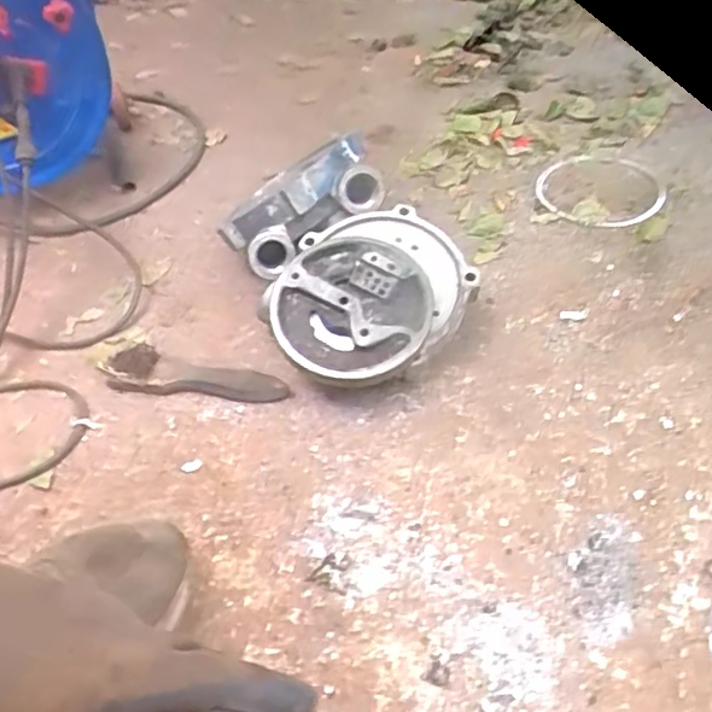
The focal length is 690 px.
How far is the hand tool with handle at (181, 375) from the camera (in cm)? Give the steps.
Edge pixels: (98, 368), (291, 391)
Actual size: about 19.0 cm
Size in the image = sqrt((291 - 98)^2 + (391 - 368)^2) = 194 px
Depth = focal length * actual size / size in the image = 690 * 19.0 / 194 = 67.6 cm
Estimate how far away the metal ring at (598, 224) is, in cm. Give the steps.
Edge pixels: (534, 183), (666, 200)
Actual size: about 15.5 cm
Size in the image = sqrt((666 - 534)^2 + (200 - 183)^2) = 133 px
Depth = focal length * actual size / size in the image = 690 * 15.5 / 133 = 80.4 cm
